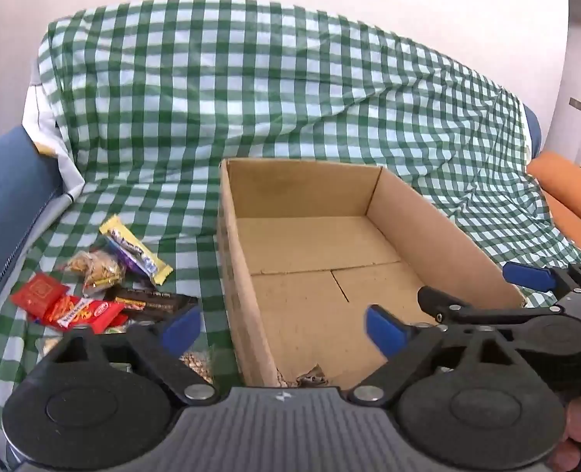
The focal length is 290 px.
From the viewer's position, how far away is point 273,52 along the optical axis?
0.57 metres

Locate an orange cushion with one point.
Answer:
(568,197)

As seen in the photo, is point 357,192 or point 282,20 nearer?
point 357,192

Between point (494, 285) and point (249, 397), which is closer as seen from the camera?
point (249, 397)

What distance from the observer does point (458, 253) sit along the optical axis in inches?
13.61

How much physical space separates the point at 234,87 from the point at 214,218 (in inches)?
12.32

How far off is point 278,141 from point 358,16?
508 millimetres

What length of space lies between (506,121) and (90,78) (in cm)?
140.7

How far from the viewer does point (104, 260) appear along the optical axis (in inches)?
12.33

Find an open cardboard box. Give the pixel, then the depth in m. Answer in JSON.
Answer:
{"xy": [440, 228], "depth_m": 0.380}

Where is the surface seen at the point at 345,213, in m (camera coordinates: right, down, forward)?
(0.100, -0.041, 0.517)

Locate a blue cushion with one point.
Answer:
(11, 182)

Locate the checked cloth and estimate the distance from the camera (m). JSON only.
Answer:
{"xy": [254, 97], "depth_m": 0.595}

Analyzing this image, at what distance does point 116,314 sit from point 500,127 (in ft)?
4.28

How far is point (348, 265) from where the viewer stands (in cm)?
41.2

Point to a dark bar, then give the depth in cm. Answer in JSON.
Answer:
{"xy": [154, 302], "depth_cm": 31.5}

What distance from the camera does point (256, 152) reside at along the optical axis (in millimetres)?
636

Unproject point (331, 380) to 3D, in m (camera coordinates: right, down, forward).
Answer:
(0.042, 0.148, 0.267)

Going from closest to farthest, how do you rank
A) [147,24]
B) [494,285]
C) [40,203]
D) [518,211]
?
[494,285] → [40,203] → [147,24] → [518,211]

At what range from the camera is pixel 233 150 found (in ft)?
2.00

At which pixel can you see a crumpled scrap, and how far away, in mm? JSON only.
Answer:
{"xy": [309, 377], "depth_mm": 265}

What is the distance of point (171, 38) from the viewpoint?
48.6 cm

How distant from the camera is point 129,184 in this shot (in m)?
0.53
